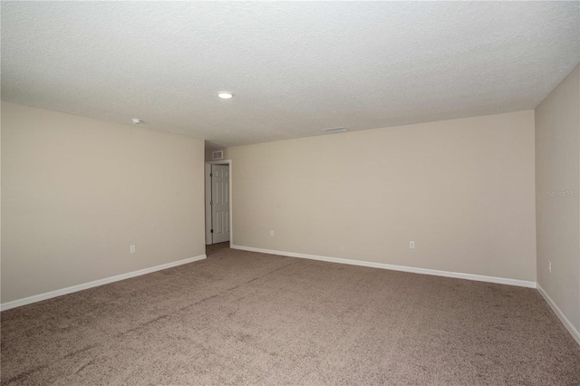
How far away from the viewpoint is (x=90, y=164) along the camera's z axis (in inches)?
167

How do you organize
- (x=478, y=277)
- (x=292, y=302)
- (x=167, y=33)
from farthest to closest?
(x=478, y=277) → (x=292, y=302) → (x=167, y=33)

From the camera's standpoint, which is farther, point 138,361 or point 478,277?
point 478,277

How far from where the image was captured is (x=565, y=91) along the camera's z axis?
2865 mm

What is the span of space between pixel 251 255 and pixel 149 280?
218 cm

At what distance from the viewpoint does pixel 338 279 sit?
4.49 meters

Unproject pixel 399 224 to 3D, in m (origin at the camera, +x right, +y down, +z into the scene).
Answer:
(1.80, 0.51, 4.96)

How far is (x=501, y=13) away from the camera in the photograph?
1.80m

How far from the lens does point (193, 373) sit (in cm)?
220

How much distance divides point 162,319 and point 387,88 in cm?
334

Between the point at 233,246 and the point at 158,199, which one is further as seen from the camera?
the point at 233,246

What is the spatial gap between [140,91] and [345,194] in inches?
144

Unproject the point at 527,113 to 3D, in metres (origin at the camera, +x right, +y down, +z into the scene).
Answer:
(3.17, -1.06, 4.02)

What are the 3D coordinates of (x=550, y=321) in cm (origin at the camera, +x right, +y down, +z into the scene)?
(257, 127, 298)

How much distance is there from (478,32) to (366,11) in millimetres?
842

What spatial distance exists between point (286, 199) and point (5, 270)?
4291 millimetres

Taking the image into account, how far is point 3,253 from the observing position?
3.42m

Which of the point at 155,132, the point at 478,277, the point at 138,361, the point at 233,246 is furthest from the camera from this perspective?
the point at 233,246

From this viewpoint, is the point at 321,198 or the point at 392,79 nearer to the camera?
the point at 392,79

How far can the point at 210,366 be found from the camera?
7.54 feet

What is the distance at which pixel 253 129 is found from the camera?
16.7ft

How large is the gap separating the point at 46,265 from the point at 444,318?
471 centimetres

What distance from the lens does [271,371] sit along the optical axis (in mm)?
2230
